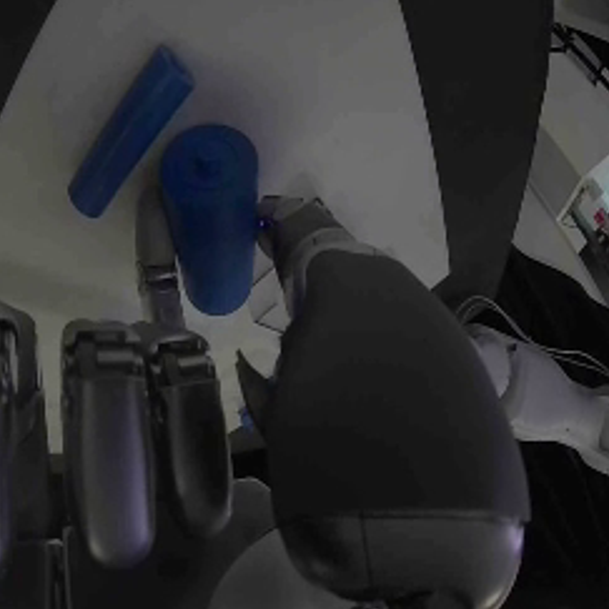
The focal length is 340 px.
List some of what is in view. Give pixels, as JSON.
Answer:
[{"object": "short blue cylinder", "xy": [211, 214]}]

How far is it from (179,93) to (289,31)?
0.04 metres

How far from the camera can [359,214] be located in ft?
0.65

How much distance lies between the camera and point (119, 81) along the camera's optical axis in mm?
82

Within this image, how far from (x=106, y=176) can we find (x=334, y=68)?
0.292 ft

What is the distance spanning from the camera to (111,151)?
0.08 metres

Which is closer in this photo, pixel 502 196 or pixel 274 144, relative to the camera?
pixel 274 144

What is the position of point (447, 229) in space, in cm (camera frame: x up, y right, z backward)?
(5.1, 12.6, -28.5)

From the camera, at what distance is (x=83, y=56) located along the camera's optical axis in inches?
2.81

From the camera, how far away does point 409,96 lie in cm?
14.9

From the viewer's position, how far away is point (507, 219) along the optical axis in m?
0.36

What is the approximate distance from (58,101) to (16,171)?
0.090ft

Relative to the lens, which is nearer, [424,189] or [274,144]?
[274,144]

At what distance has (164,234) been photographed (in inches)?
4.56

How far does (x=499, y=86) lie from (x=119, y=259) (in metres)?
0.23

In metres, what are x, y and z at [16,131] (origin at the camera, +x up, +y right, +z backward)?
(0.043, -0.087, -0.073)

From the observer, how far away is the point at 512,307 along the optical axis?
4.379 feet

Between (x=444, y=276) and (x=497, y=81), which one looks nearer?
(x=497, y=81)
